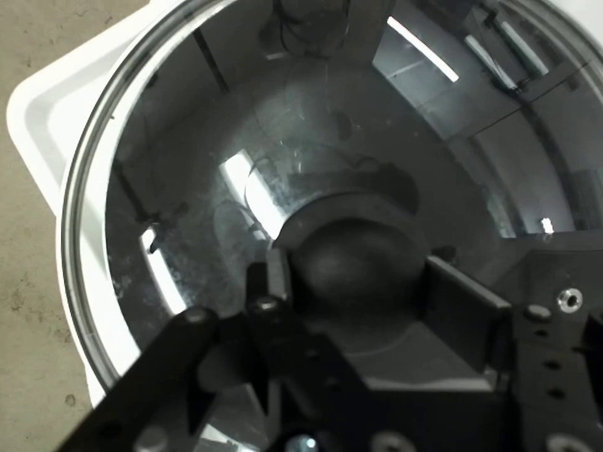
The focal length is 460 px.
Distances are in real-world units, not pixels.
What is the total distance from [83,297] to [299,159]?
121 millimetres

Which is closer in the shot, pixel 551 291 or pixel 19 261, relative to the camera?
pixel 551 291

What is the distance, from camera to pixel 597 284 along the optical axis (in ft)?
0.701

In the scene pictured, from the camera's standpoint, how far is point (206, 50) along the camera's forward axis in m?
0.208

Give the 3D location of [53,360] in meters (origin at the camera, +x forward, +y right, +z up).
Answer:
(1.171, -0.656, -0.356)

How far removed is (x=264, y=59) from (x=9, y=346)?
1280 millimetres

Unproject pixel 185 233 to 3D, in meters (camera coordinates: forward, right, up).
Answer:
(0.212, -0.054, -0.004)

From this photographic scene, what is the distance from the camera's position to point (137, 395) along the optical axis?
8.9 centimetres

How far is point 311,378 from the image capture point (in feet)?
0.299

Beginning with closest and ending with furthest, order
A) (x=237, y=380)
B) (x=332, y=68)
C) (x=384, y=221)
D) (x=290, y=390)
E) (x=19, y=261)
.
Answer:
(x=290, y=390)
(x=237, y=380)
(x=384, y=221)
(x=332, y=68)
(x=19, y=261)

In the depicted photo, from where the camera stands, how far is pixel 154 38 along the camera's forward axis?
0.673 ft

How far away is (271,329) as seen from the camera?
4.44 inches

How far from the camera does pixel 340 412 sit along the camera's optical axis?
0.268ft

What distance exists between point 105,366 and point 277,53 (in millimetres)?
168

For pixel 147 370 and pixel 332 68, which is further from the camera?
pixel 332 68

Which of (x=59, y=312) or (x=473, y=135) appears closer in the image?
(x=473, y=135)

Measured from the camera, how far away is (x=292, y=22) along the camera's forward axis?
0.687 ft

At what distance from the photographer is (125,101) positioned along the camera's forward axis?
208 mm

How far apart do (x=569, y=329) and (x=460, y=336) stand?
2.8cm

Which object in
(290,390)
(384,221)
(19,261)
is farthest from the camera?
(19,261)

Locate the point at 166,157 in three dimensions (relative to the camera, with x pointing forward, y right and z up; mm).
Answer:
(212, -64, 32)

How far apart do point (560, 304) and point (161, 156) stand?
0.192 m

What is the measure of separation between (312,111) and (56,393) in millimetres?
1281
